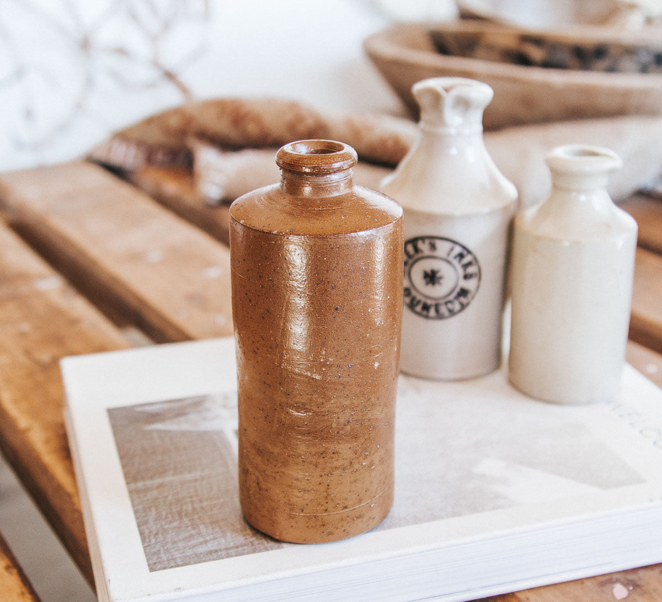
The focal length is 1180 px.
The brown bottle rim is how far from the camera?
44.6 cm
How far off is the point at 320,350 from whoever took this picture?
44.8 cm
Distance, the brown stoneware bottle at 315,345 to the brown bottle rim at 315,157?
7.1 cm
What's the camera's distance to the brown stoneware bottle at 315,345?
44.7 cm
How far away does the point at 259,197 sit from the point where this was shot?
45.6 cm
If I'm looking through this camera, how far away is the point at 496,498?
50.0 cm
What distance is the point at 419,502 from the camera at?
49.8 cm
